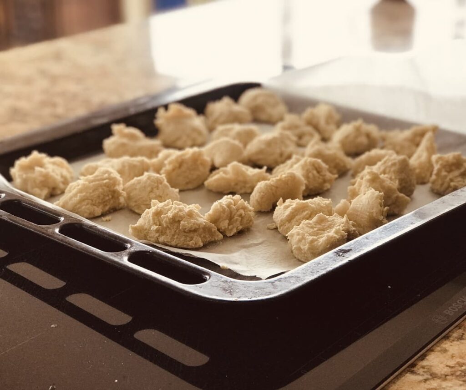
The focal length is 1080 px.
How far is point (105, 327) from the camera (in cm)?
62.2
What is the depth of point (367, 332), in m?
0.617
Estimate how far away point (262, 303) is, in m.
0.575
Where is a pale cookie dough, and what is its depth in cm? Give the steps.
Pixel: (175, 225)
Edges: (130, 225), (222, 236)
Size in pixels = √((222 − 130)² + (236 − 225)²) = 93 px
True size ≈ 6.2 cm
Depth = focal length × true size ÷ size in pixels = 1080 × 6.2 ÷ 93 = 72.0 cm
